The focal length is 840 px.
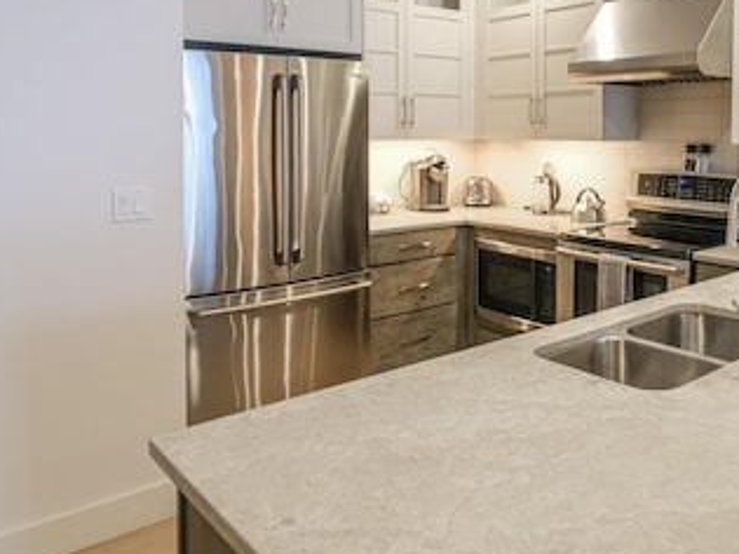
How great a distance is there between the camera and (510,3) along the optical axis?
4685 millimetres

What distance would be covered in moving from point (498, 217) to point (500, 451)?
3.44 m

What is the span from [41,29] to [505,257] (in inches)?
92.0

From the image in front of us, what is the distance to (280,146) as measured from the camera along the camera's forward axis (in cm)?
358

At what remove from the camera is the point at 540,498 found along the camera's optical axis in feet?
3.66

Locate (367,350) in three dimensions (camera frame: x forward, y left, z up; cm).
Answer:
(406, 0, -36)

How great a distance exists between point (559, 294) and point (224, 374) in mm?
1576

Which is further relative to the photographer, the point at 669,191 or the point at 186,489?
the point at 669,191

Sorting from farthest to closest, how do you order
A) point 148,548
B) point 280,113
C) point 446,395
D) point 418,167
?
1. point 418,167
2. point 280,113
3. point 148,548
4. point 446,395

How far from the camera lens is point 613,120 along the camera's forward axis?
4.13 meters

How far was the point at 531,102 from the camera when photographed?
14.7 ft

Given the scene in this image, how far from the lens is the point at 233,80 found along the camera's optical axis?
341cm

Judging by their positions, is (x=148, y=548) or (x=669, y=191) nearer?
(x=148, y=548)

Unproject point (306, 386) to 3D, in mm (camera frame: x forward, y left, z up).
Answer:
(3808, 267, -488)

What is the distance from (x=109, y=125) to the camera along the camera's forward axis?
3.02m

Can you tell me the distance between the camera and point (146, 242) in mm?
3148

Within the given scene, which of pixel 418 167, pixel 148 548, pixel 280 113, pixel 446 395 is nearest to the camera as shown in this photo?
pixel 446 395

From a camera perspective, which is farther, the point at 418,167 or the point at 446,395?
the point at 418,167

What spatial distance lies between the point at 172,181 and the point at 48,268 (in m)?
0.53

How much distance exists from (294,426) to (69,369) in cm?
175

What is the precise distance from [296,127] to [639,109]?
1803 millimetres

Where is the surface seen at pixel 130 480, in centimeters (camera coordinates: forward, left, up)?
(318, 84, -74)

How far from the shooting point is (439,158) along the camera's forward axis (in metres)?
4.97
